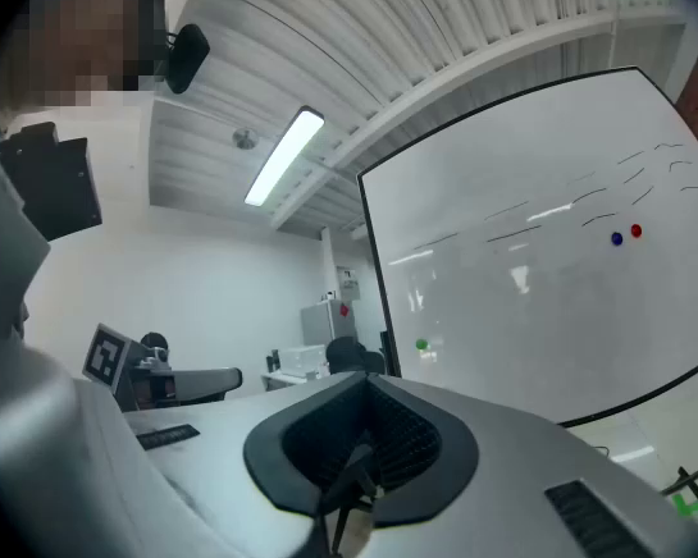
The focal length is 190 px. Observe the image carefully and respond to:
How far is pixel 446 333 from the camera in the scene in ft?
1.487

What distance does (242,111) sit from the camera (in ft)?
4.213

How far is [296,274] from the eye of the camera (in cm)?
299.7

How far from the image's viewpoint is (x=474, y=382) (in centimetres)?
39.2

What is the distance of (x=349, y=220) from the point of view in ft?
11.402

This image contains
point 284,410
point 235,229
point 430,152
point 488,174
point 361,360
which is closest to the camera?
point 284,410

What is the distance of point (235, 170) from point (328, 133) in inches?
44.86

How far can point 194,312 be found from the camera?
1950 mm

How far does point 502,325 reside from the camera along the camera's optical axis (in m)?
0.365

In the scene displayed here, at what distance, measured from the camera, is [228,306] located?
7.344ft

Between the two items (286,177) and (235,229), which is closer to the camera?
(286,177)

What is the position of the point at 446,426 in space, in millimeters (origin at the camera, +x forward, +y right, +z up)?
(61, 37, -60)

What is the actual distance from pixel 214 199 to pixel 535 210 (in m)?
3.084

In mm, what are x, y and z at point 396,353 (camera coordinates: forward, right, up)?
(540, 137, -222)

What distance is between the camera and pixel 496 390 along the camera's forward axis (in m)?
0.355

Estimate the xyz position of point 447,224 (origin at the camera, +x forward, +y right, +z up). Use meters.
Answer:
(0.472, 0.265, 0.148)

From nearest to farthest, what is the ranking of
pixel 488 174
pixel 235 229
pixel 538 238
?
pixel 538 238, pixel 488 174, pixel 235 229

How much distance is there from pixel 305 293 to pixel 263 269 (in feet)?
2.416

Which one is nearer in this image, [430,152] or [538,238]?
[538,238]

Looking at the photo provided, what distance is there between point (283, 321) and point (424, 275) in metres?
2.519

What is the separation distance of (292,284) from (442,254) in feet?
8.782

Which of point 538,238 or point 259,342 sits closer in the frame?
point 538,238

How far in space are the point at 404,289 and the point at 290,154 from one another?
148.7 cm
